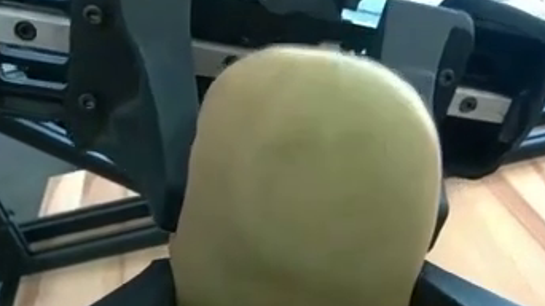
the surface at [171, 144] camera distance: 10.2 cm
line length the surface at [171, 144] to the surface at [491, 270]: 43.7 cm
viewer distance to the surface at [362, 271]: 8.3 cm
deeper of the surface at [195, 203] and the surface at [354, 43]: the surface at [354, 43]
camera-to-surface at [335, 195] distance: 8.1 cm
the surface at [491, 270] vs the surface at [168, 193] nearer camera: the surface at [168, 193]
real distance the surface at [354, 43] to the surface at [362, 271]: 10.4 cm
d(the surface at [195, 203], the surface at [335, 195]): 2.4 cm
